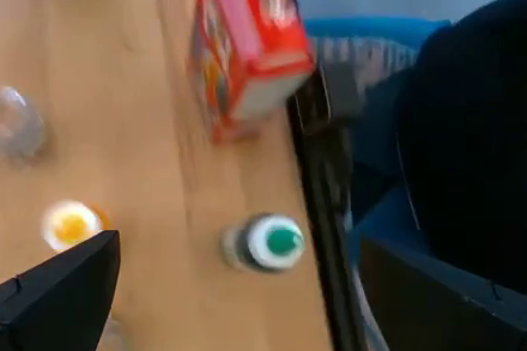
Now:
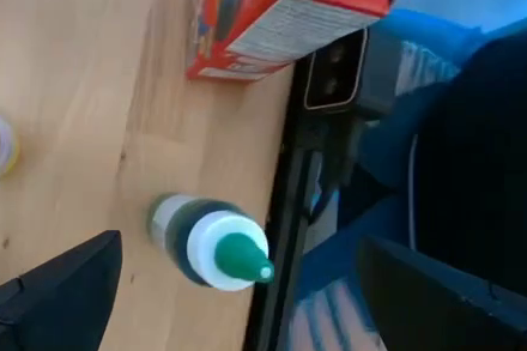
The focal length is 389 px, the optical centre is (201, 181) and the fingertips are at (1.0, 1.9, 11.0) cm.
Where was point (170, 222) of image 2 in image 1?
[235, 244]
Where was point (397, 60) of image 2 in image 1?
[351, 75]
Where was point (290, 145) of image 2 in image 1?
[305, 166]
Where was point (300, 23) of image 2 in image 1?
[267, 90]
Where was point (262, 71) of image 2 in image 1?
[261, 121]
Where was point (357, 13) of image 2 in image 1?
[297, 74]
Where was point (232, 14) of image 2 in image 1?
[226, 98]
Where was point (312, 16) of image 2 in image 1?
[271, 85]
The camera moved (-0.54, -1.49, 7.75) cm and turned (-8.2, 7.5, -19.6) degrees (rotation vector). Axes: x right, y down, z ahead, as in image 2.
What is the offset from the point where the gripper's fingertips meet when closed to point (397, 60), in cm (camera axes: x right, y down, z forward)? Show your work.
In image 1: (351, 75)
Lens distortion: small
Without the rotation = (351, 75) rotated by (8.2, -7.5, 19.6) degrees = (336, 69)
Disparity in x = 336 - 397 = -61 px
Pixels from centre = 336 - 201 = 135 px
Depth = (focal length * move right - pixels from centre * move ahead) / disparity = (389 * (-0.54) - 135 * 7.75) / (-61) = (-210.06 - 1046.25) / (-61) = -1256.31 / (-61) = 20.6 cm
Right of the camera = (x - centre x) * depth / focal length = (397 - 201) * 20.6 / 389 = 10.4 cm
Down from the camera = (y - centre y) * depth / focal length = (60 - 181) * 20.6 / 389 = -6.4 cm
From the fingertips = (right, down, depth) - fingertips = (10.4, -6.4, 20.6) - (1.0, 1.9, 11.0) = (9.4, -8.3, 9.6) cm
Between the fingers? no
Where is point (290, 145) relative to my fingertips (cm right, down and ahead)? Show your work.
In image 1: (305, 166)
Lens distortion: small
Without the rotation = (305, 166) rotated by (8.2, -7.5, 19.6) degrees = (262, 139)
Disparity in x = 262 - 290 = -28 px
Pixels from centre = 262 - 201 = 61 px
Depth = (focal length * move right - pixels from centre * move ahead) / disparity = (389 * (-0.54) - 61 * 7.75) / (-28) = (-210.06 - 472.75) / (-28) = -682.81 / (-28) = 24.4 cm
Right of the camera = (x - centre x) * depth / focal length = (290 - 201) * 24.4 / 389 = 5.6 cm
Down from the camera = (y - centre y) * depth / focal length = (145 - 181) * 24.4 / 389 = -2.3 cm
From the fingertips = (right, down, depth) - fingertips = (5.6, -2.3, 24.4) - (1.0, 1.9, 11.0) = (4.6, -4.2, 13.4) cm
Between the fingers? no
